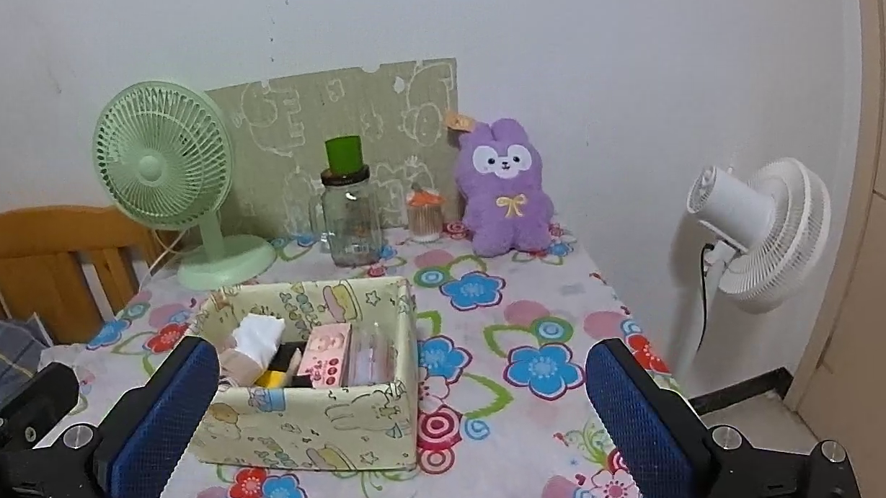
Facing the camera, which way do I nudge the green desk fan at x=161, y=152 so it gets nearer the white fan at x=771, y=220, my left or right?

left

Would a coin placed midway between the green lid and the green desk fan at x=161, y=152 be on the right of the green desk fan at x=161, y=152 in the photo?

yes

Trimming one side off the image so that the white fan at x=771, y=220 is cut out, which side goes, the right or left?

right

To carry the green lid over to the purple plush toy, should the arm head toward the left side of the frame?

no

